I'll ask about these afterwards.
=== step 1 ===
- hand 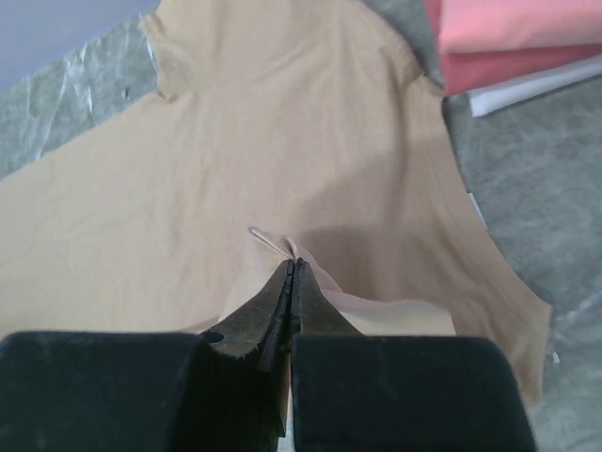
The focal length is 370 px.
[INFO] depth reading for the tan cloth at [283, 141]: 34.2 cm
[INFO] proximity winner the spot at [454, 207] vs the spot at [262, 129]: The spot at [454, 207]
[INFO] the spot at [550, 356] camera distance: 25.8 cm
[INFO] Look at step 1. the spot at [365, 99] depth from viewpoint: 31.7 cm
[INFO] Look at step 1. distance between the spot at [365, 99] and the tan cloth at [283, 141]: 8.2 cm
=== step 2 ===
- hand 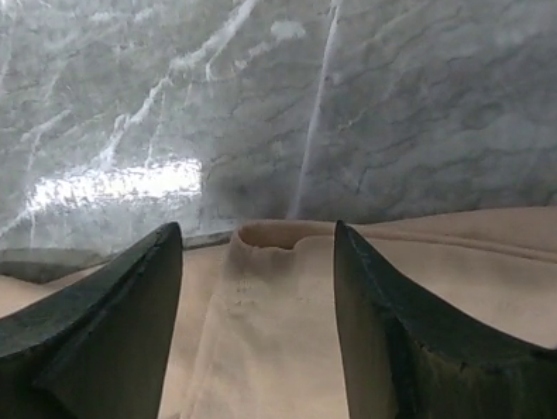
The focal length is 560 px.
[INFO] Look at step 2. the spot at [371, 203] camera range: 16.7 cm
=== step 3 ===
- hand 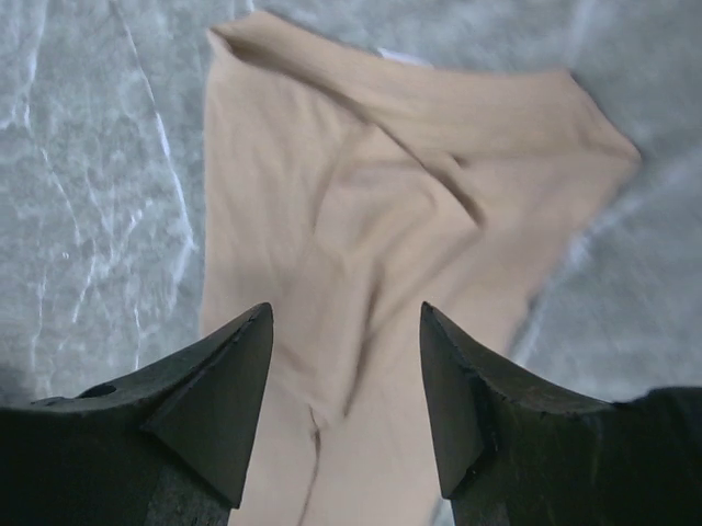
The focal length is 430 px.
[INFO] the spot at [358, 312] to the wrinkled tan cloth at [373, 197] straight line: 7.9 cm
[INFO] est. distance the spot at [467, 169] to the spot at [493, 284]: 6.9 cm
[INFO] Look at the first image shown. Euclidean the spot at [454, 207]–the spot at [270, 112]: 18.6 cm
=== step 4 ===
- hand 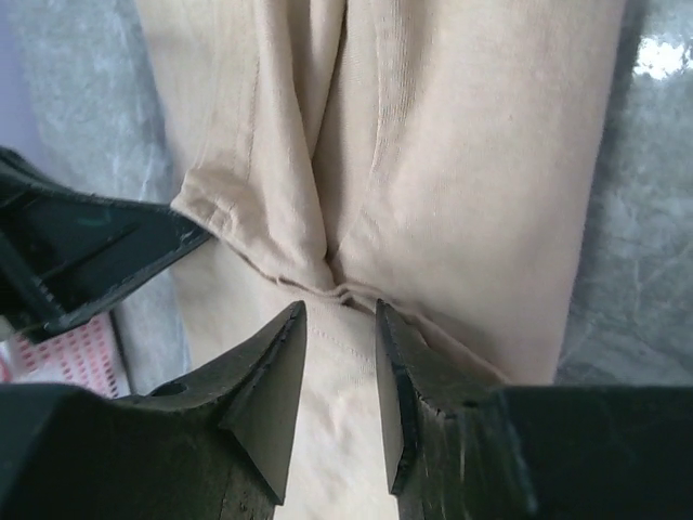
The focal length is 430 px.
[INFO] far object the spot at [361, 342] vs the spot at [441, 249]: The spot at [361, 342]
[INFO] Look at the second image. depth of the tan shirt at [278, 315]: 17.1 cm
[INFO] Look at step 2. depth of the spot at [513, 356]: 6.4 cm
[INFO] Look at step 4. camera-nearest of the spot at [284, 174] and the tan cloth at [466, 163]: The tan cloth at [466, 163]
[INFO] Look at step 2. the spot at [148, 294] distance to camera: 11.4 cm
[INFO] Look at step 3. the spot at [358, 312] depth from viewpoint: 29.2 cm
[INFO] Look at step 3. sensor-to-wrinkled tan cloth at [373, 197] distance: 26.7 cm
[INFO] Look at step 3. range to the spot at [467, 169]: 24.3 cm
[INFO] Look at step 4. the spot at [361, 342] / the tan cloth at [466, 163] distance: 8.3 cm
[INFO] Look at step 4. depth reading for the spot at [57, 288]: 19.9 cm
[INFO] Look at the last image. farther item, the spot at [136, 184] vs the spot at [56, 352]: The spot at [56, 352]
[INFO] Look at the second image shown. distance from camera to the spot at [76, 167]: 16.9 cm
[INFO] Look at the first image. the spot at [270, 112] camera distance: 34.8 cm
